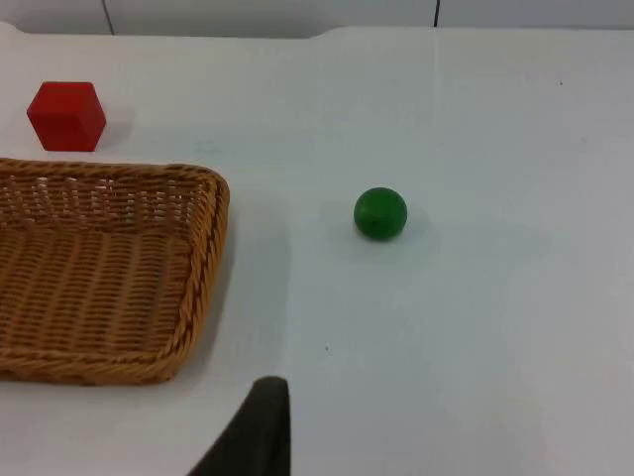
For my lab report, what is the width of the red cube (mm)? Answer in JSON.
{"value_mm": 72}
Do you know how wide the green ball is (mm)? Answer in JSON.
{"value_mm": 43}
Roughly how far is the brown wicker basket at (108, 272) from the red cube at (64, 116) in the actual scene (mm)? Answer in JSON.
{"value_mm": 176}
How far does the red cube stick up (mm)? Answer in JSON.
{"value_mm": 47}
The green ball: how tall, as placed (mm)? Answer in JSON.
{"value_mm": 36}
